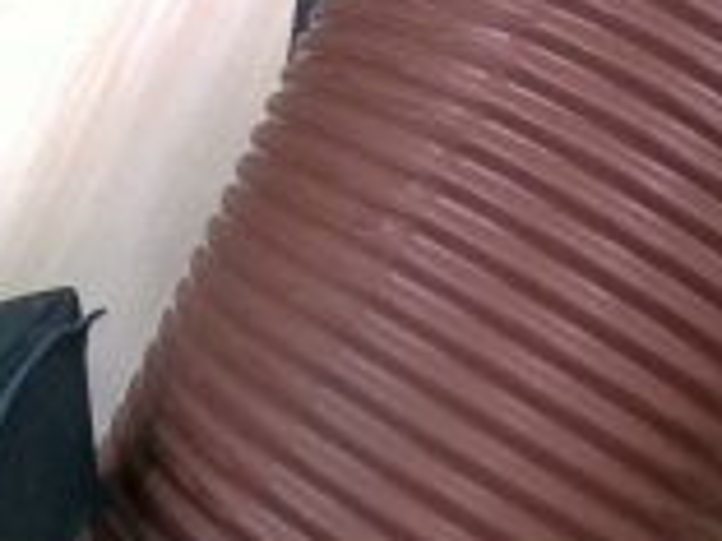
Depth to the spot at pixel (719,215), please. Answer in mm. About 79 millimetres
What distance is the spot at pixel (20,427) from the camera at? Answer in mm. About 80 millimetres
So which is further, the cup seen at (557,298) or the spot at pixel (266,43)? The spot at pixel (266,43)
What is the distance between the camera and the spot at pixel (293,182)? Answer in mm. About 90 millimetres
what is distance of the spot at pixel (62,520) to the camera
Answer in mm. About 89 millimetres
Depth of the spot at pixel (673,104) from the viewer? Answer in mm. About 77 millimetres
